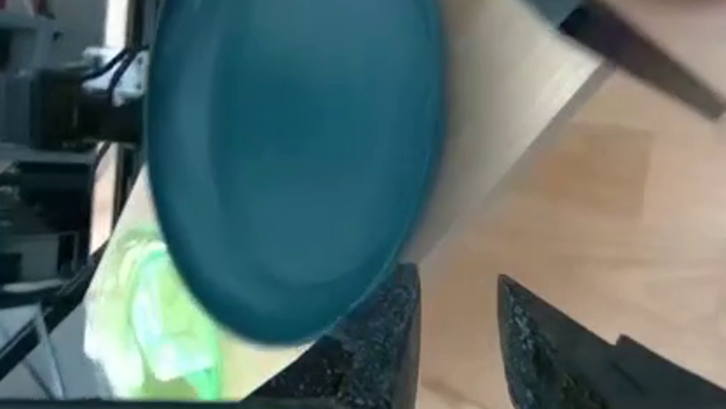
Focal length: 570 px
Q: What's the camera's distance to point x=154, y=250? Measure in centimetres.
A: Approximately 36.2 centimetres.
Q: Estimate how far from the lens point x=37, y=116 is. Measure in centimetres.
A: Approximately 58.0 centimetres.
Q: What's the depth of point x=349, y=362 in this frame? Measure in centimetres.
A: Approximately 6.8 centimetres.
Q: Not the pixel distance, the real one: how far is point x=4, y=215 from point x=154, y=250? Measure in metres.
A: Approximately 2.515 metres.
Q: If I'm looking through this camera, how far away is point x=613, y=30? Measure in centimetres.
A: Approximately 14.5 centimetres.
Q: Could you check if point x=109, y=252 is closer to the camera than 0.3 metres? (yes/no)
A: No.
